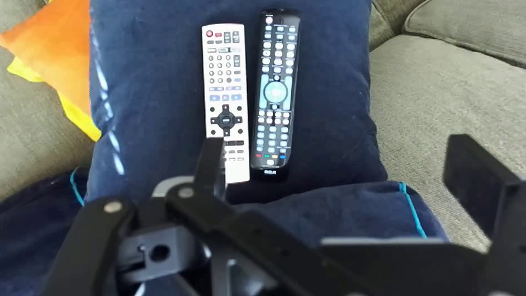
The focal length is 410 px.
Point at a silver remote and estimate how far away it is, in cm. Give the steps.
Position in the image: (225, 78)
Edge pixels: (222, 23), (228, 184)
Size in pixels = √((228 − 222)² + (184 − 23)²) = 161 px
Real size ≈ 19.1 cm
Depth = focal length × real size / size in pixels = 410 × 19.1 / 161 = 48.6 cm
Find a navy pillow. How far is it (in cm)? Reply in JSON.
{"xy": [151, 33], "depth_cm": 49.8}
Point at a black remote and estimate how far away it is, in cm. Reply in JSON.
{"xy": [275, 117], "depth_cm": 48.1}
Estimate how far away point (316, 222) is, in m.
0.403
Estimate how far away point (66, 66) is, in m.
0.610
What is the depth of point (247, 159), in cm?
49.3
